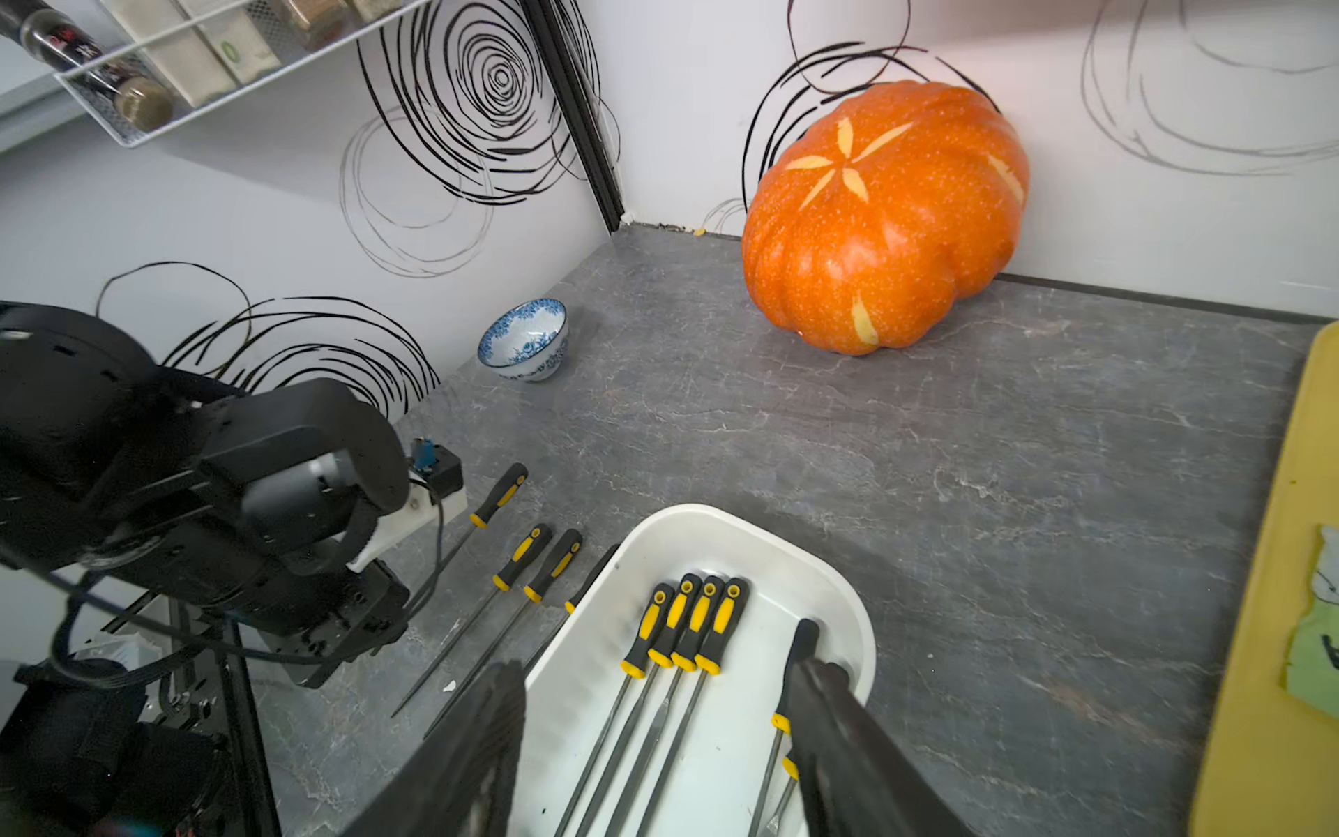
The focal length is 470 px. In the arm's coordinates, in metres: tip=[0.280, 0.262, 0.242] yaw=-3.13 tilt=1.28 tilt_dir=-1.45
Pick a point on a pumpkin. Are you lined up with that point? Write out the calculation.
Pumpkin: at (886, 213)
Spot straight below the gripper: below the picture
Offset right in the picture ≈ 0.144 m
Offset up in the picture ≈ 0.317 m
Picture right, in the arm's axes = (cos(yaw), sin(yaw)) = (cos(-3.13), sin(-3.13)) = (-1.000, -0.012)
Picture up, in the arm's axes = (-sin(yaw), cos(yaw)) = (0.012, -1.000)
Move = offset right × picture right + offset up × picture up = 0.144 × (-1.000, -0.012) + 0.317 × (0.012, -1.000) = (-0.140, -0.319) m
Target = tip + move = (0.280, 0.262) + (-0.140, -0.319) = (0.140, -0.057) m
Length of the move = √((-0.140)² + (-0.319)²) = 0.348 m
Lined up (within 0.02 m)? 0.348 ≥ 0.02, so no
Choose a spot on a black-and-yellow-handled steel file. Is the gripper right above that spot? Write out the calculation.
Black-and-yellow-handled steel file: at (518, 472)
Spot straight below the gripper: below the picture
Offset right in the picture ≈ -0.217 m
Offset up in the picture ≈ 0.261 m
Picture right, in the arm's axes = (cos(yaw), sin(yaw)) = (cos(-3.13), sin(-3.13)) = (-1.000, -0.012)
Picture up, in the arm's axes = (-sin(yaw), cos(yaw)) = (0.012, -1.000)
Move = offset right × picture right + offset up × picture up = -0.217 × (-1.000, -0.012) + 0.261 × (0.012, -1.000) = (0.220, -0.258) m
Target = tip + move = (0.280, 0.262) + (0.220, -0.258) = (0.500, 0.004) m
Length of the move = √(0.220² + (-0.258)²) = 0.339 m
Lined up (within 0.02 m)? 0.339 ≥ 0.02, so no
